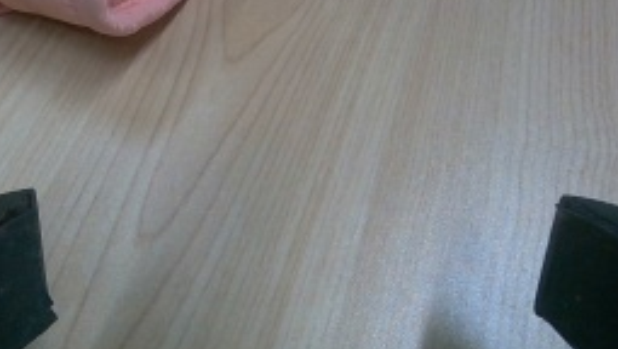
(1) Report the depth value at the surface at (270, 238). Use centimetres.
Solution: 12.1 centimetres
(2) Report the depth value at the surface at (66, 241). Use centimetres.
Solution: 11.5 centimetres
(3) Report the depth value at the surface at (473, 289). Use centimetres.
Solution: 11.9 centimetres
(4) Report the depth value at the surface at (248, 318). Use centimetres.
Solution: 11.0 centimetres
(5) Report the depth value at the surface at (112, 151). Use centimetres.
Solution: 12.9 centimetres
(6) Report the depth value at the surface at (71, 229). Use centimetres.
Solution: 11.7 centimetres
